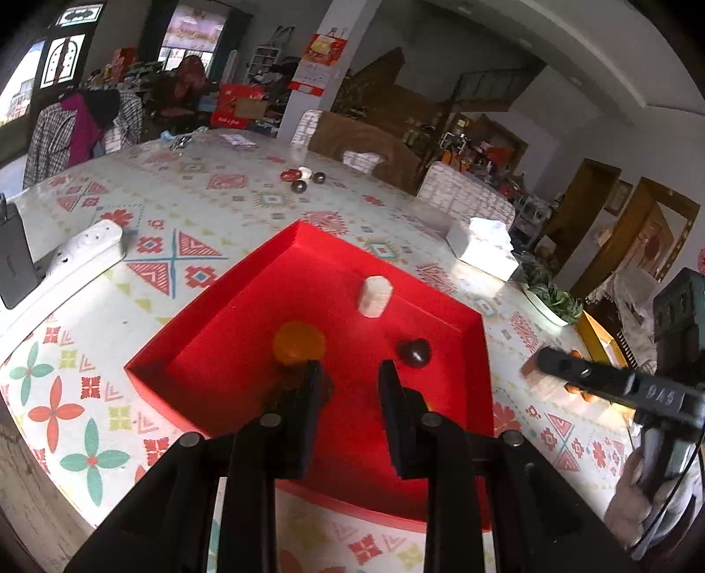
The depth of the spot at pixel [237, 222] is 11.7 inches.
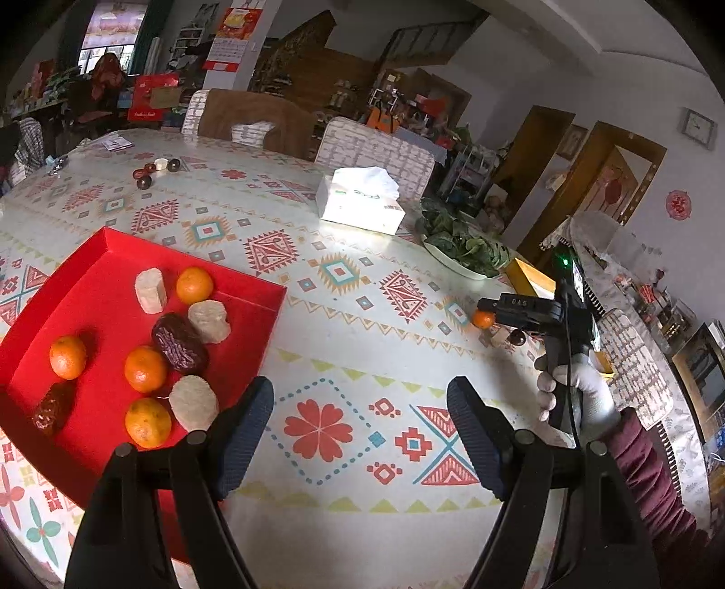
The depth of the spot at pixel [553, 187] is 83.2 inches.
